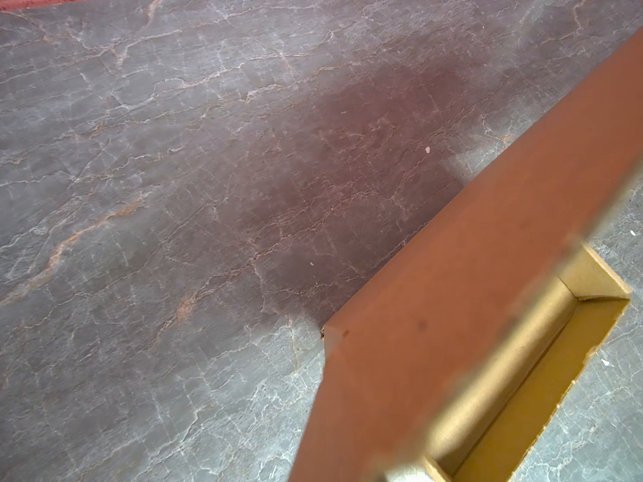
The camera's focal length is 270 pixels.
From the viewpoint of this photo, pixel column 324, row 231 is 25.7 cm away.
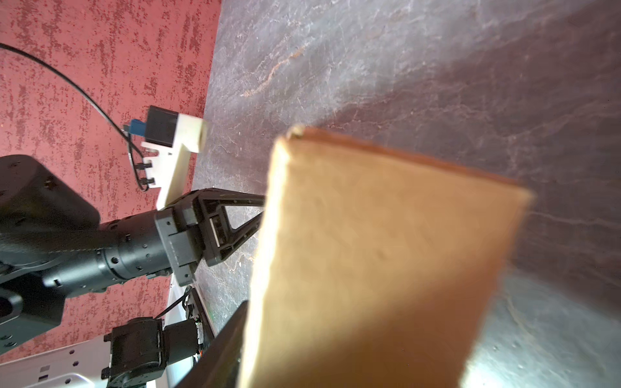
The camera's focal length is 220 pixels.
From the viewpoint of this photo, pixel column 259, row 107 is 34.3 cm away.
